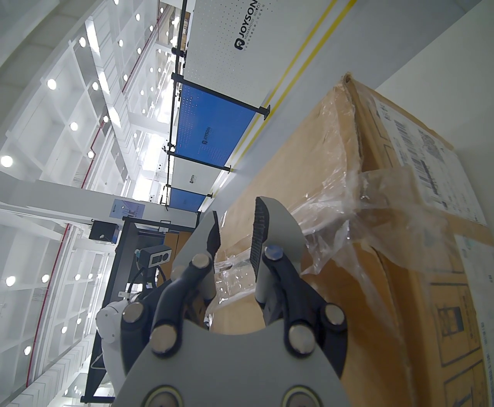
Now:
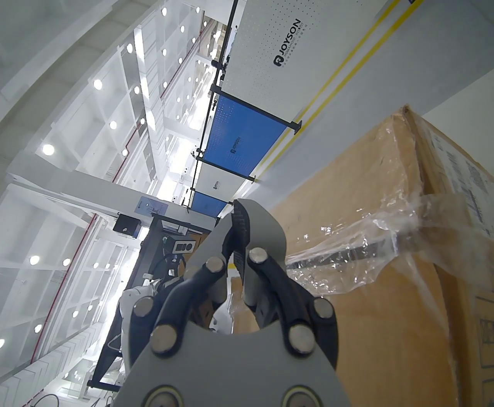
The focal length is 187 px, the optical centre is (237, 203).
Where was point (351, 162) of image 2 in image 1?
[298, 142]
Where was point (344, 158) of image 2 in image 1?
[294, 139]
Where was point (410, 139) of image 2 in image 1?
[350, 110]
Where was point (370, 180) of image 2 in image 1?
[314, 160]
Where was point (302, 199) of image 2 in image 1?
[260, 187]
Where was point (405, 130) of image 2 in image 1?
[345, 101]
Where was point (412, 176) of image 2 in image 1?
[352, 152]
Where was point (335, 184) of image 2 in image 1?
[285, 168]
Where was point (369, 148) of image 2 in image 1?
[314, 126]
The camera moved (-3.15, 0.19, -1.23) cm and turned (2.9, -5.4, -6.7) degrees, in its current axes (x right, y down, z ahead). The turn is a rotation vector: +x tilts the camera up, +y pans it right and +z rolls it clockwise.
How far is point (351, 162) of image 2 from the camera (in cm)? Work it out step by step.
In image 1: (298, 142)
Lens distortion: too large to triangulate
Depth ≈ 16.0 cm
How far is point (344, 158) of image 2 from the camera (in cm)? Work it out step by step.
In image 1: (294, 139)
Lens distortion: too large to triangulate
Depth ≈ 17.2 cm
